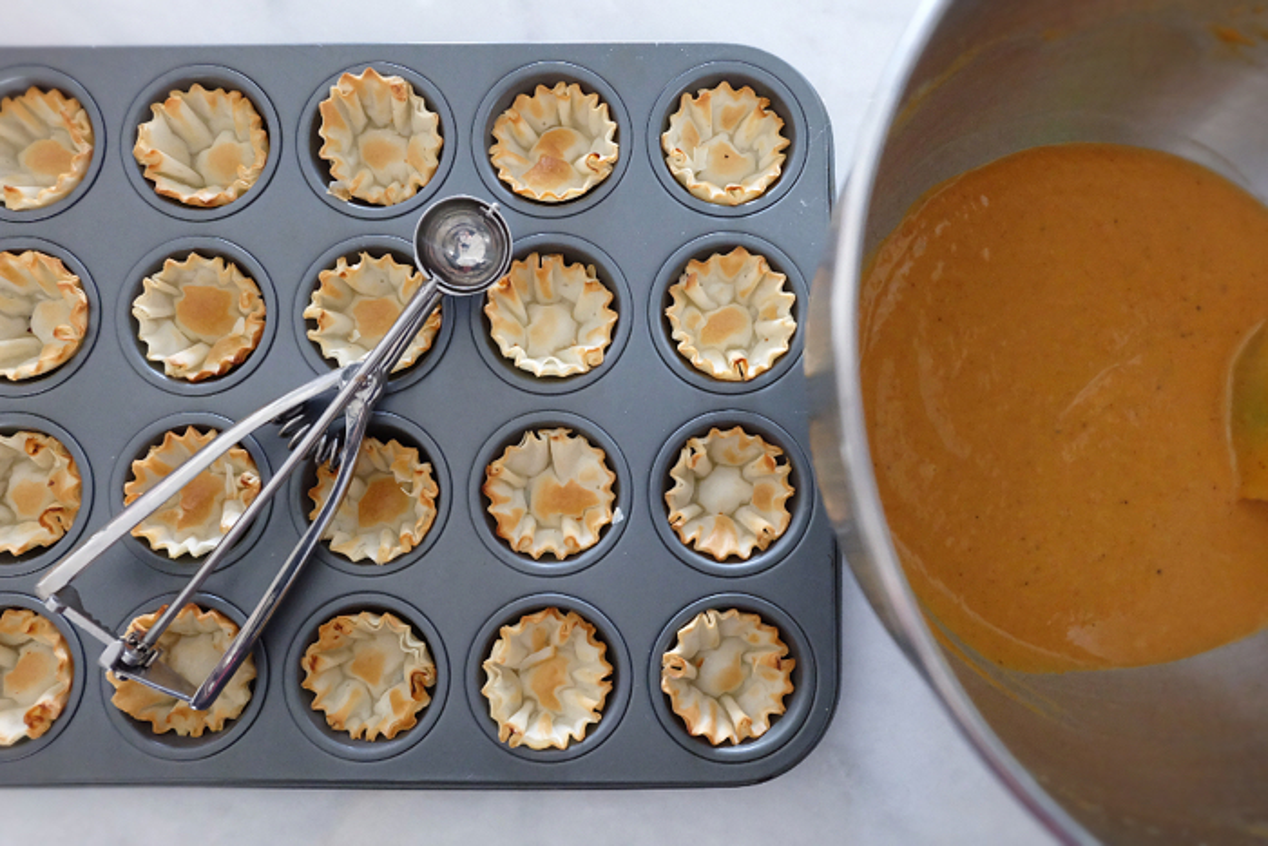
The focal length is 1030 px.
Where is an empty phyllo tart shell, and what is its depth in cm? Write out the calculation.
Pixel: (194, 667)
Edges: (153, 729), (223, 615)
Span in the image = √((223 − 153)² + (729 − 615)²) = 134 px
True span ≈ 4.4 cm
Distance = focal length × true span ÷ span in the image = 1030 × 4.4 ÷ 134 = 33.8 cm
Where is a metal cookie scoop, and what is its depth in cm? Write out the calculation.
Pixel: (446, 269)
Edges: (105, 667), (497, 211)
Span in the image = √((497 − 105)² + (667 − 211)²) = 601 px
True span ≈ 18.8 cm
Distance = focal length × true span ÷ span in the image = 1030 × 18.8 ÷ 601 = 32.2 cm
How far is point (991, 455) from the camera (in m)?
0.31
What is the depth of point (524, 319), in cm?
35.2
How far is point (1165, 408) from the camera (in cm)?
32.6
